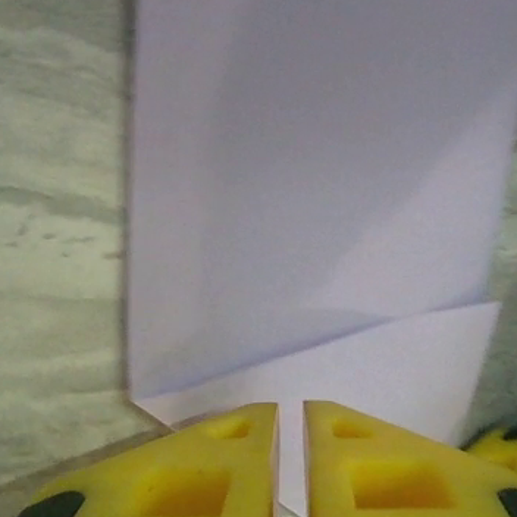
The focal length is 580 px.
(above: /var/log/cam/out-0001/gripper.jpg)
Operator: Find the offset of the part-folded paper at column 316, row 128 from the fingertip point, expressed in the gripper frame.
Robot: right by 5mm, up by 42mm, forward by 30mm
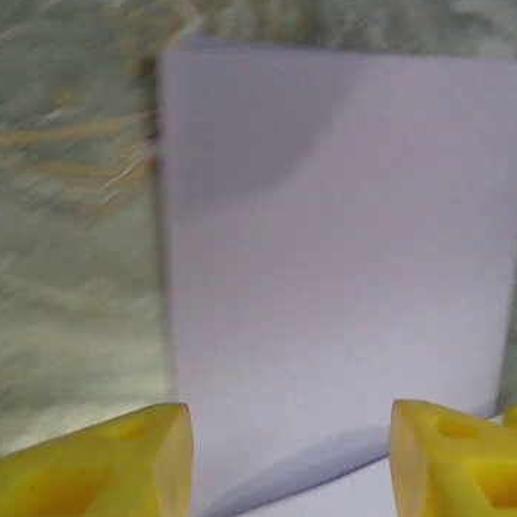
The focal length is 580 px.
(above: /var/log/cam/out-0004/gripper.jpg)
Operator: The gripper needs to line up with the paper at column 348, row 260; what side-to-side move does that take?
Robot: right by 15mm
